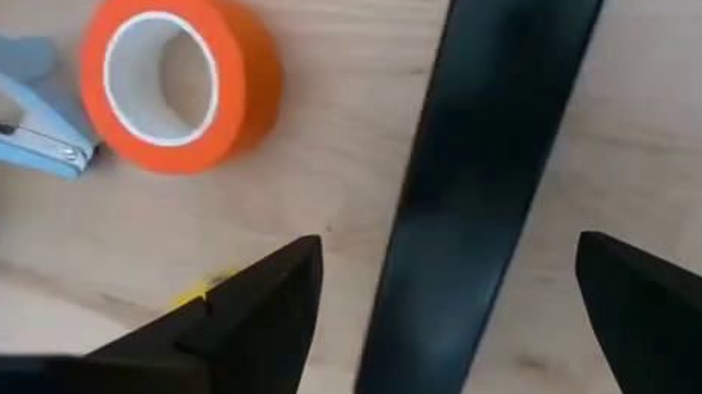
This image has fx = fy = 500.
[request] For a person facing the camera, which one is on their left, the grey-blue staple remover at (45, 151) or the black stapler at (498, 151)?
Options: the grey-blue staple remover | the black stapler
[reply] the black stapler
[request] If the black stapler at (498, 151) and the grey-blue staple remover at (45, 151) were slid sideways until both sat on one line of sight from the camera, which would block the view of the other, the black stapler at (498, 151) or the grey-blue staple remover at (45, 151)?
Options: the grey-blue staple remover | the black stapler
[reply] the black stapler
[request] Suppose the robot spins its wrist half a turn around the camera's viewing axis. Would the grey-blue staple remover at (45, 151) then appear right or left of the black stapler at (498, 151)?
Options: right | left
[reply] right
